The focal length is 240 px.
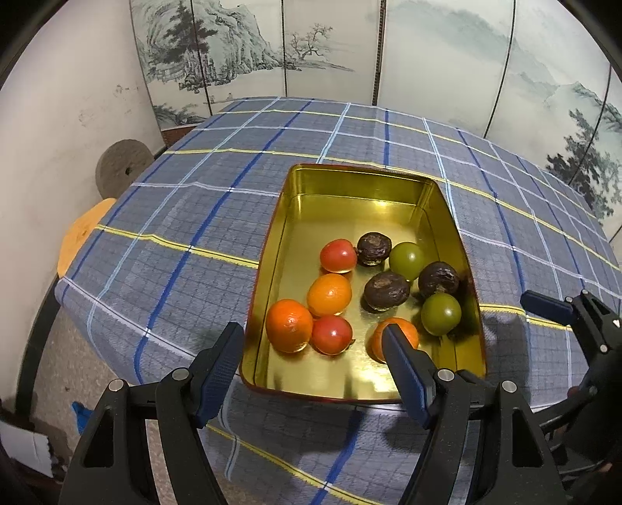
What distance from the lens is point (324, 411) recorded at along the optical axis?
0.158 meters

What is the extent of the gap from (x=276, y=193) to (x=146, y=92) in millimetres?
1688

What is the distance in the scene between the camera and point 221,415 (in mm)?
154

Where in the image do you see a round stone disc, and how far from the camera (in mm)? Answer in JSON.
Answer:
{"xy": [121, 167], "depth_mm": 1047}

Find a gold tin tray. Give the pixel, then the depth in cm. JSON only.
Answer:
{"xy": [350, 169], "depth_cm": 26.0}

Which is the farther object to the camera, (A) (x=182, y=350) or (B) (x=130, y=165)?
(B) (x=130, y=165)

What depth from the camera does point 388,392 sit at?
165 millimetres

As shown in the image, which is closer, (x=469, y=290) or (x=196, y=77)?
(x=469, y=290)

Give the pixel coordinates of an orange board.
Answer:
(84,233)

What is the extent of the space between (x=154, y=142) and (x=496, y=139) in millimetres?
2060

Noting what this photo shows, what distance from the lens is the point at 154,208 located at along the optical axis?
0.299m

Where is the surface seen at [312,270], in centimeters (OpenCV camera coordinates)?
(0.1, 0.8, 23.3)

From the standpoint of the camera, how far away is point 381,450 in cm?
13.7

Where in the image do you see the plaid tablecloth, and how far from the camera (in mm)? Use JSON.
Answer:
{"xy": [175, 218], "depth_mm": 282}

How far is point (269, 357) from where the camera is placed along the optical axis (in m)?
0.184

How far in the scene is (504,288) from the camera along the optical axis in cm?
21.2

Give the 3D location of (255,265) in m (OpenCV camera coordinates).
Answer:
(-0.056, 0.003, 0.238)

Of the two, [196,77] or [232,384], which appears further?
[196,77]

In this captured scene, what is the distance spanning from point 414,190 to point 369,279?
5.57 inches

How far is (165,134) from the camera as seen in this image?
4.322ft

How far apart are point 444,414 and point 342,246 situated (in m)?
0.172

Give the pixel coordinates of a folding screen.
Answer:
(272, 47)
